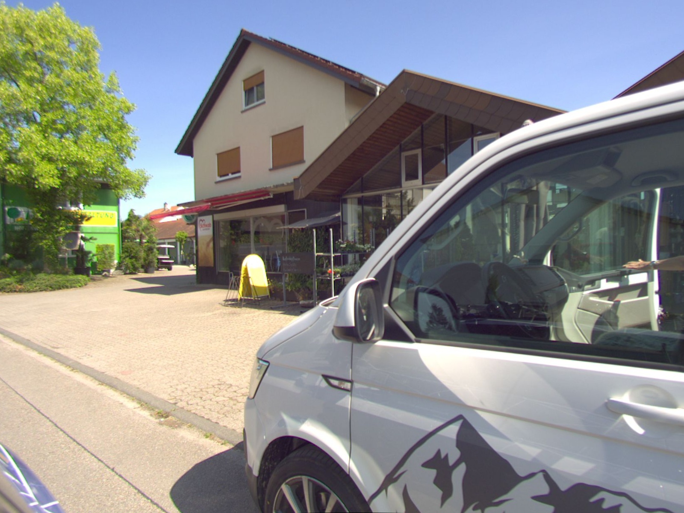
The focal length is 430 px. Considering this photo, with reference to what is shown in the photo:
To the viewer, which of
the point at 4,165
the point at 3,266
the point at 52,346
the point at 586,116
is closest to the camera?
the point at 586,116

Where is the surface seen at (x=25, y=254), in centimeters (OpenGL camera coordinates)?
(-1724, 13, -2370)

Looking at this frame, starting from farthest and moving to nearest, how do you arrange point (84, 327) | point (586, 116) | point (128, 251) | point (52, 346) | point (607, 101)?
1. point (128, 251)
2. point (84, 327)
3. point (52, 346)
4. point (586, 116)
5. point (607, 101)

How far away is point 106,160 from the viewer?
17.8 metres

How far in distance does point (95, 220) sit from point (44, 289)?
9124mm

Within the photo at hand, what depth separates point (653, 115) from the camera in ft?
3.29

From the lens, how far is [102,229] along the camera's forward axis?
27515mm

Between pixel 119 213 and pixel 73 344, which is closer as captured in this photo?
pixel 73 344

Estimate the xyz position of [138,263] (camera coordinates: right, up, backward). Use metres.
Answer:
(-13.04, -0.43, -27.73)

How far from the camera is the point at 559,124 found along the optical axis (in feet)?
3.50

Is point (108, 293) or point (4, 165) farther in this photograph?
point (108, 293)

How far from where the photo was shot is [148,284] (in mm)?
24466

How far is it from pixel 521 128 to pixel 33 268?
25.2 metres

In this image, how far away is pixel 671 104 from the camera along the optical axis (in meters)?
1.02

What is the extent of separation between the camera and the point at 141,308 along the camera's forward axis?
1349cm

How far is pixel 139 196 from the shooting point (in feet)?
74.6

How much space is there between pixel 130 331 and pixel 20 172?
11.5 meters

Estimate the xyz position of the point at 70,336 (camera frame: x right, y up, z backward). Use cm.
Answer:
(-557, -159, -891)

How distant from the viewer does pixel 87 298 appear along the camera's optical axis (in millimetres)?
17478

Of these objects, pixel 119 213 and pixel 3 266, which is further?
pixel 119 213

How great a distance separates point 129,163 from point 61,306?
32.8 feet

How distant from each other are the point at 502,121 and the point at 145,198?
24.5 meters

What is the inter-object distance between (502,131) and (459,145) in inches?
4.8
